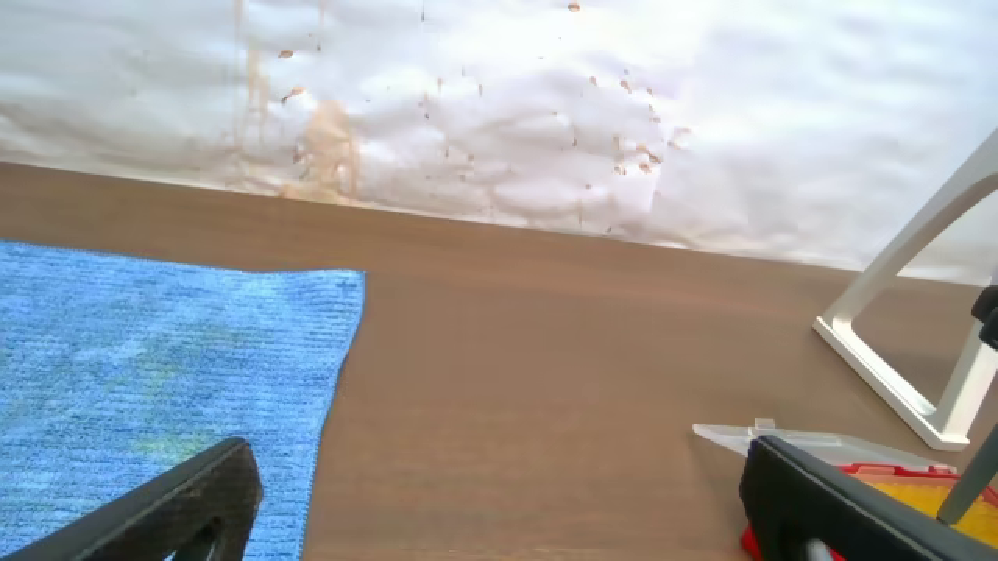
> Left/right offset of the cloth @ (148,382) with respect to the end effector?
left 22.8 cm
> Left or right of the gripper: the tip box @ (874,460)?
right
> What is the forward (approach-axis) distance from the jaw tips to the cloth @ (148,382)?
17.2 cm
